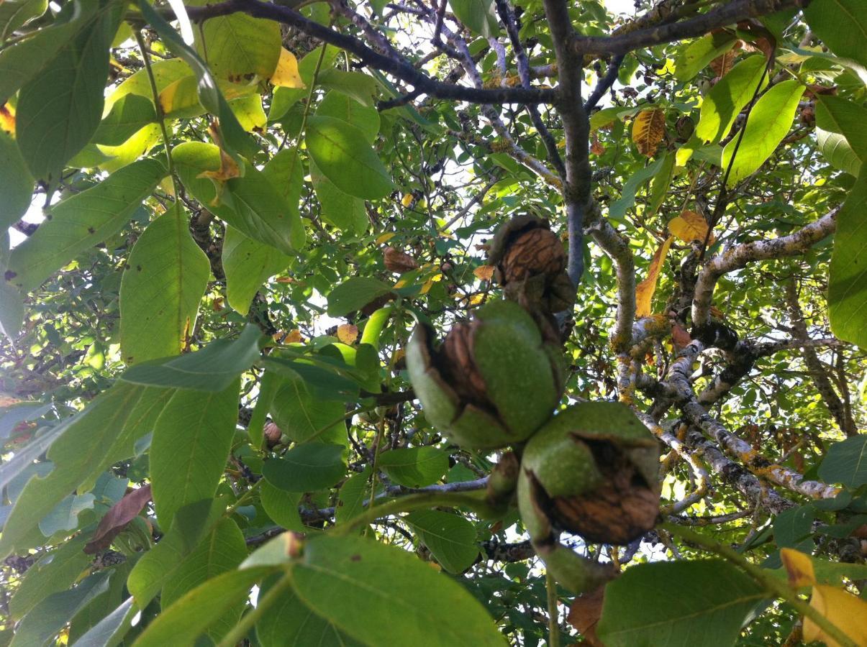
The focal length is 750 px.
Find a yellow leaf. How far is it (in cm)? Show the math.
Pixel: (651, 280)
Opposite edges: (637, 316), (669, 236)
Size in the image = sqrt((669 - 637)^2 + (316 - 236)^2) = 86 px
Physical size: about 8.1 cm
Distance from the camera = focal length * physical size / size in the image = 750 * 8.1 / 86 = 70.6 cm
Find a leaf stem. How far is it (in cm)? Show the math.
Pixel: (157, 108)
Opposite edges: (138, 29), (176, 199)
Size in the image = sqrt((176 - 138)^2 + (199 - 29)^2) = 174 px
Physical size: about 9.4 cm
Distance from the camera = focal length * physical size / size in the image = 750 * 9.4 / 174 = 40.5 cm
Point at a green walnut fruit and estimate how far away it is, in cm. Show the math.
Pixel: (486, 377)
Opposite edges: (411, 379), (563, 374)
Size in the image = sqrt((563 - 411)^2 + (379 - 374)^2) = 152 px
Physical size: about 5.7 cm
Distance from the camera = focal length * physical size / size in the image = 750 * 5.7 / 152 = 28.1 cm
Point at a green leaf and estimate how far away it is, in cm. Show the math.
Pixel: (83, 223)
Opposite edges: (8, 280), (162, 162)
Size in the image = sqrt((162 - 8)^2 + (280 - 162)^2) = 194 px
Physical size: about 10.1 cm
Distance from the camera = focal length * physical size / size in the image = 750 * 10.1 / 194 = 39.0 cm
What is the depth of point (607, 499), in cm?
26.8
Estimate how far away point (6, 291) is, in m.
0.377
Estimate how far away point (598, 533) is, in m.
0.271
